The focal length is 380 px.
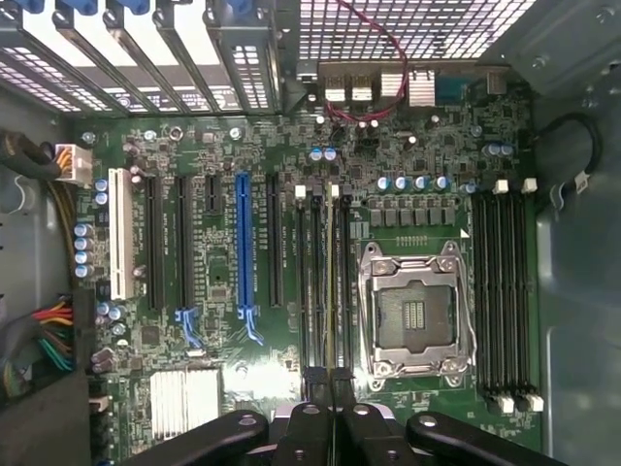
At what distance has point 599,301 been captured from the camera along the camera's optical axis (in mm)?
222

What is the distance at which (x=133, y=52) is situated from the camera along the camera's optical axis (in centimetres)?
17.8

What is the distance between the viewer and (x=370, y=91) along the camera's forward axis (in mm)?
255

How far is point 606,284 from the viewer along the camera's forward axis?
21.6cm

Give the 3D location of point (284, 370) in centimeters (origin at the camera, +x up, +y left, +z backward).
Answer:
(-9.2, 1.7, -26.5)

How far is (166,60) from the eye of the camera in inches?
7.36

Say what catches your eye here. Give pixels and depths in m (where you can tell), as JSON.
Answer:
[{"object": "empty CPU socket", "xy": [416, 316], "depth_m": 0.267}, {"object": "ram", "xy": [330, 282]}]

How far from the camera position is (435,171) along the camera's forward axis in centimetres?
27.1

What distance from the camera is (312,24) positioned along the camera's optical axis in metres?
0.194

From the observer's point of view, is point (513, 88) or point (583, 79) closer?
point (583, 79)

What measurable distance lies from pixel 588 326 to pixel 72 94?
34.0 centimetres

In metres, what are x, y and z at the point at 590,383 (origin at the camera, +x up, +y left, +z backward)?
(-0.089, -0.171, -0.230)

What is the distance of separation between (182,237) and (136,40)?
0.427 feet

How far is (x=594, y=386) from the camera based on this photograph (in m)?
0.226

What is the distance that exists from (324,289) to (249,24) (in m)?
0.169

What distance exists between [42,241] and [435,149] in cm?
26.8

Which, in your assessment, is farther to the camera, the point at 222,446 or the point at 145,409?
the point at 145,409

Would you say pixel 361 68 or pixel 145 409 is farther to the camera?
pixel 145 409
